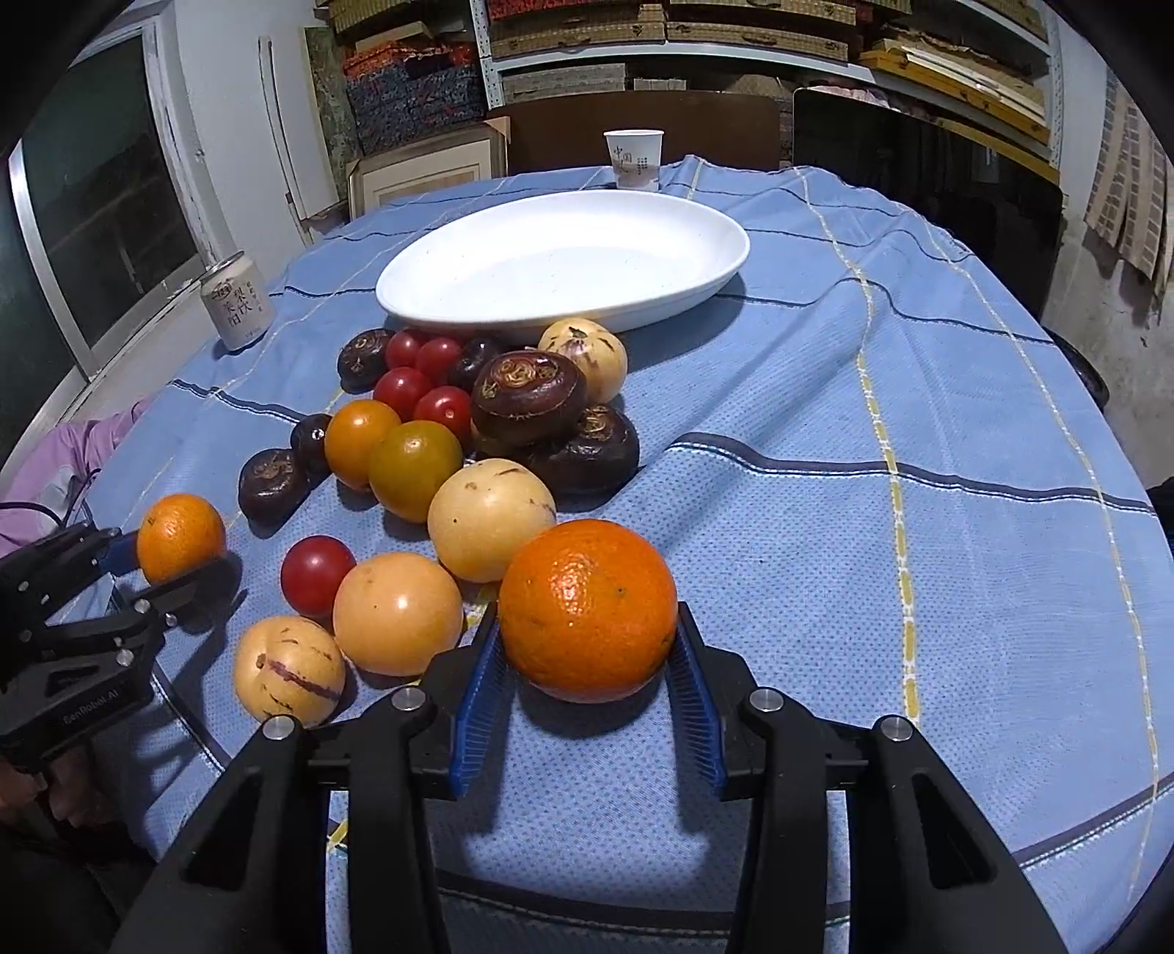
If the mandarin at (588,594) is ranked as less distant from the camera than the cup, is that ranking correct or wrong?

correct

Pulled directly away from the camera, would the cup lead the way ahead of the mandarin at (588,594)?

yes

